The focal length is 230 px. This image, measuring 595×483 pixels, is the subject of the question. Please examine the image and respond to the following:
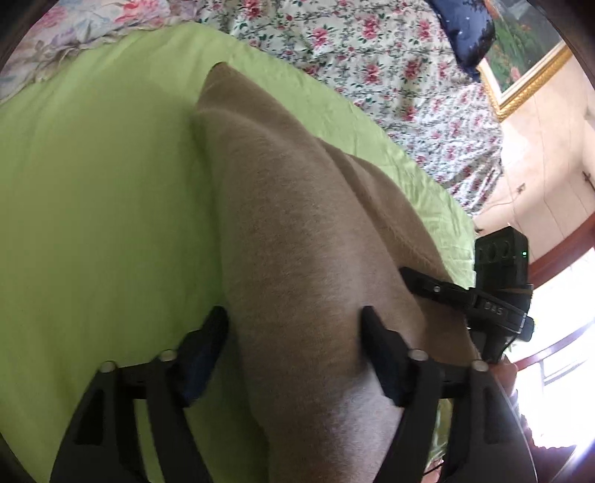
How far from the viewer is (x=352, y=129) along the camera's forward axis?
1.236ft

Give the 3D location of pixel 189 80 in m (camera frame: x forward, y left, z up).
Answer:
(0.191, 0.119, 0.193)

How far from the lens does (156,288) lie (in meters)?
0.112

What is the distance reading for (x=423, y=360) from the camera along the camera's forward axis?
0.065 meters

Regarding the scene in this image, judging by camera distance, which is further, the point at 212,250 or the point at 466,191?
the point at 466,191

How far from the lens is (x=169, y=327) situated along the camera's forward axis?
4.22 inches

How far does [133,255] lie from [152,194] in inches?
1.85

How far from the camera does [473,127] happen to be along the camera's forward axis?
50.0 centimetres

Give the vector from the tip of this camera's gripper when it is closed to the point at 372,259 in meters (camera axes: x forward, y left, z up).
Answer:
(0.001, -0.048, 0.029)

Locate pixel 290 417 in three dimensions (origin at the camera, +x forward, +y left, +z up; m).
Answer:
(0.075, 0.001, -0.068)

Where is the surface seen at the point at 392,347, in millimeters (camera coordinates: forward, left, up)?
(75, -37, -37)

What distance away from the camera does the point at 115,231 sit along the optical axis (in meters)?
0.108

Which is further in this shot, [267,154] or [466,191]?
[466,191]

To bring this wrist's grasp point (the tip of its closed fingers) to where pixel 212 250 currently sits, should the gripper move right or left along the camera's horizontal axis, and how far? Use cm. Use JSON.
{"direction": "left", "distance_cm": 5.3}

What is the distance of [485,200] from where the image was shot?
0.765 metres

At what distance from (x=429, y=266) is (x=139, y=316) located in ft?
0.741

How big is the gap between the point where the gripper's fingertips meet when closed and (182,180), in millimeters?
121

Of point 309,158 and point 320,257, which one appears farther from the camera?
point 309,158

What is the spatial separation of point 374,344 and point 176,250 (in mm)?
121

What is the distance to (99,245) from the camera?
0.099m

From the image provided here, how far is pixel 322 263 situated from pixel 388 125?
564 mm

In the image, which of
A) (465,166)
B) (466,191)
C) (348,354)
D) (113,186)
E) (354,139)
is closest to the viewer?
(348,354)

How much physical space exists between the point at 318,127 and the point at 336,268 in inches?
11.02

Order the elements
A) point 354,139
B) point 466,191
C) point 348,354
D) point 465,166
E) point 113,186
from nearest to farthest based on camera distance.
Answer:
1. point 348,354
2. point 113,186
3. point 354,139
4. point 465,166
5. point 466,191

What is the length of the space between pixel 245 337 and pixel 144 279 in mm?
69

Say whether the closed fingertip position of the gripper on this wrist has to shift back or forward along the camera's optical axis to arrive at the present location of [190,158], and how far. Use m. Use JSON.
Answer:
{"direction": "forward", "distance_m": 0.032}

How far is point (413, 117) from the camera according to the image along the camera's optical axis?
0.452 meters
